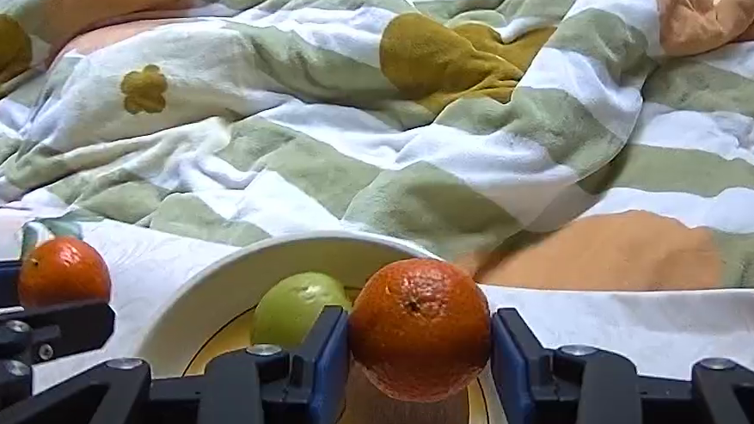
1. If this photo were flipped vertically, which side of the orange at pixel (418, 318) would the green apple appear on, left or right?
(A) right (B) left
(B)
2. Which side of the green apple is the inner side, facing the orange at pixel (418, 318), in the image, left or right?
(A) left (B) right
(B)
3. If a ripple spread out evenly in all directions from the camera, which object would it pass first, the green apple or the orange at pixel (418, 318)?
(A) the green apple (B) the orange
(B)
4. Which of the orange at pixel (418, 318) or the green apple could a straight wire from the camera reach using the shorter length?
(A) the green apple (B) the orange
(B)
